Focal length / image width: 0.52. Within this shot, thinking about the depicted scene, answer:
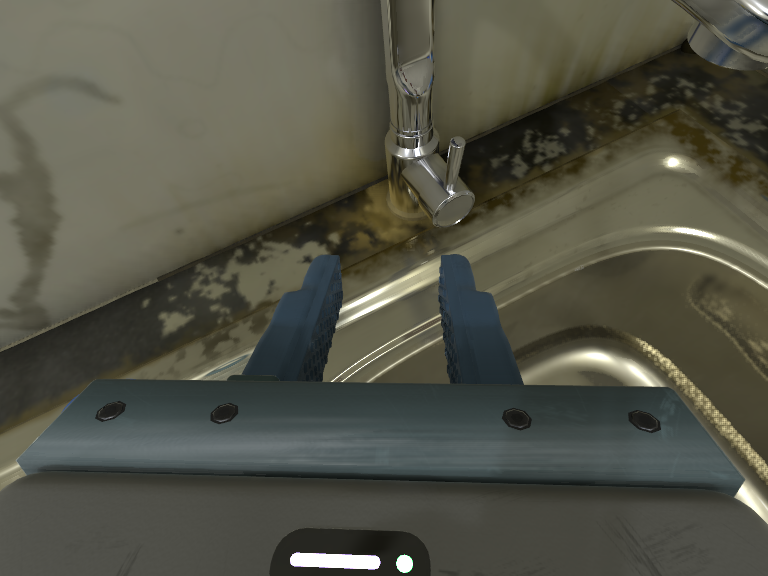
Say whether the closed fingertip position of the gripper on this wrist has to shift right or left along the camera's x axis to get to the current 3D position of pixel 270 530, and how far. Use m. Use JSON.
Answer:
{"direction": "left", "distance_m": 0.017}

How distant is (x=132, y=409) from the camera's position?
0.240 ft

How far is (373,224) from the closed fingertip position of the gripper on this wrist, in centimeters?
19.9

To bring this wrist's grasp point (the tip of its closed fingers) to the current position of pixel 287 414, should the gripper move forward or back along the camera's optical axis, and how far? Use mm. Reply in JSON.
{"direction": "back", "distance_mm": 93}

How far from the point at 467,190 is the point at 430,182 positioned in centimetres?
2.6

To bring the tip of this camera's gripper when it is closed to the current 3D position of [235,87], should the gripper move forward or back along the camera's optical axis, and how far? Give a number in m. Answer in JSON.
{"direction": "forward", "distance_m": 0.088}

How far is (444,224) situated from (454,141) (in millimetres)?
72

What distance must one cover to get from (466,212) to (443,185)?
0.105ft

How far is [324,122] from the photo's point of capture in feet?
0.990

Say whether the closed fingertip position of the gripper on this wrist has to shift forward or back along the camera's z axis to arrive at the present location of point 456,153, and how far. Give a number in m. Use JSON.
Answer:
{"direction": "forward", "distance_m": 0.082}

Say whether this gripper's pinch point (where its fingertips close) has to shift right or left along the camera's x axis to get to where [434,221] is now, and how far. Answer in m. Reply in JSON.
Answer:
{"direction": "right", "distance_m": 0.033}

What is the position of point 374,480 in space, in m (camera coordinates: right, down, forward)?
(-0.001, 0.029, 0.061)

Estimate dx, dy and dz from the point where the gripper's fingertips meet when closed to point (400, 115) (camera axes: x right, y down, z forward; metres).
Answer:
(0.008, -0.110, 0.109)

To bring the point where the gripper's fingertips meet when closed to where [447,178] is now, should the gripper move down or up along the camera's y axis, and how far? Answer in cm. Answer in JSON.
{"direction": "up", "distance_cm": 6.8}

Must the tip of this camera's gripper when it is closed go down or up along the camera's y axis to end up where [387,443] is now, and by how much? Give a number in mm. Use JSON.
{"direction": "down", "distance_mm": 29}

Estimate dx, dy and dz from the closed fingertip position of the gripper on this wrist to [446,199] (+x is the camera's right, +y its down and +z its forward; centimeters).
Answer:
(4.0, -5.6, 11.5)

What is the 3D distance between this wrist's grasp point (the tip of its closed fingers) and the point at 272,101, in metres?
0.177

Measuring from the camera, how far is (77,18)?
7.58 inches

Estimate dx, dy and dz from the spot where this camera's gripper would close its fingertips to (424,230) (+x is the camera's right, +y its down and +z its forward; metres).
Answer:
(0.032, -0.044, 0.184)

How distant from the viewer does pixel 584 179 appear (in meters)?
0.357
